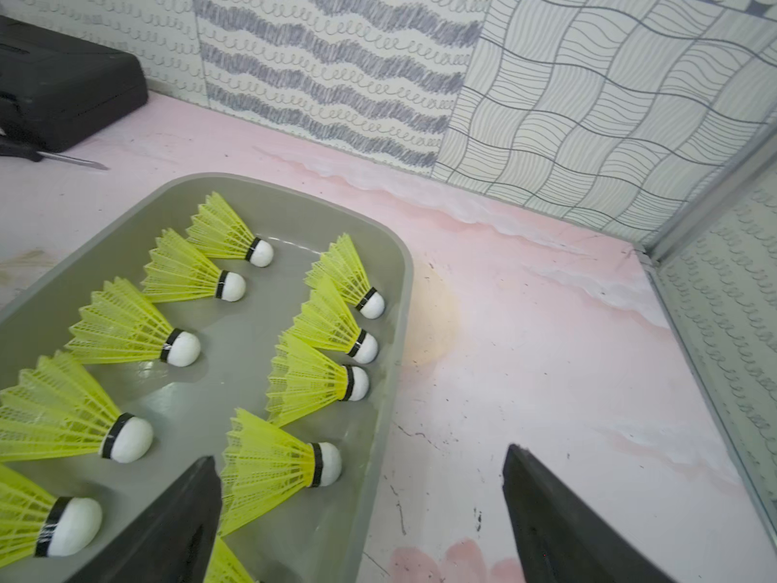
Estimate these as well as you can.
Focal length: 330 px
Input: Left or right of the gripper: the shuttlecock?
Output: left
Input: What's the range from the camera to the shuttlecock? In cm, please.
Output: 19.7
